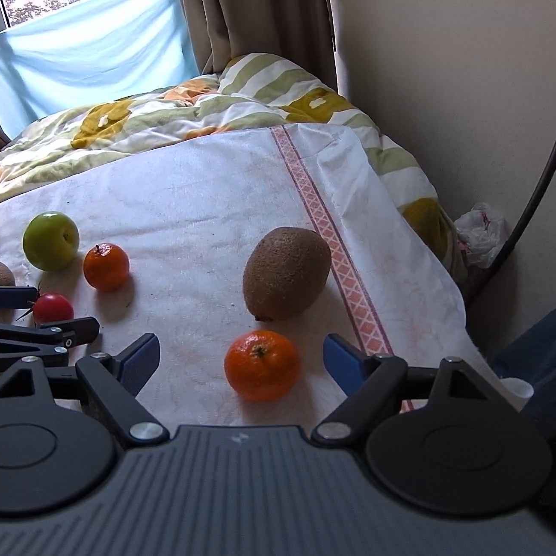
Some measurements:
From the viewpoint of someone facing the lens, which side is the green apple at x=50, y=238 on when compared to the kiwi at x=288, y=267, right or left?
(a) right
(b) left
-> a
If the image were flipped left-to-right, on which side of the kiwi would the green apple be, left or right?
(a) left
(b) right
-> b
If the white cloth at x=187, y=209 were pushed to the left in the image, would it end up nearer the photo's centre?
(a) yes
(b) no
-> b
